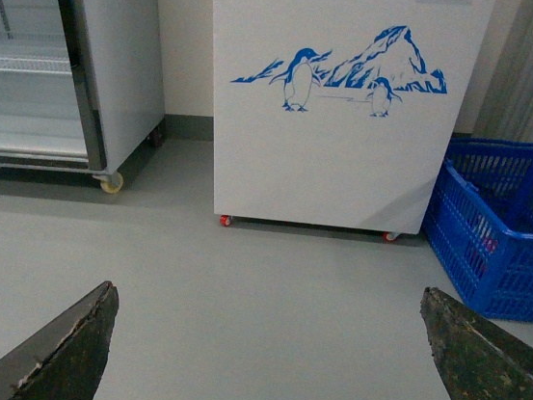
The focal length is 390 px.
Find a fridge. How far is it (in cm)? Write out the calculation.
Position in the image: (341, 78)
Opposite edges: (214, 109), (459, 109)
Span in pixels = 459 - 214 = 245 px
Physical span ≈ 49.1 cm
Depth = focal length * physical span / span in pixels = 390 * 49.1 / 245 = 78.2 cm
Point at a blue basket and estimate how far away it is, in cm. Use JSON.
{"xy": [484, 215], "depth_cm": 70.3}
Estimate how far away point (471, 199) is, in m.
0.732
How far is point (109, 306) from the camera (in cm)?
9.5
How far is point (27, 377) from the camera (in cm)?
6.6
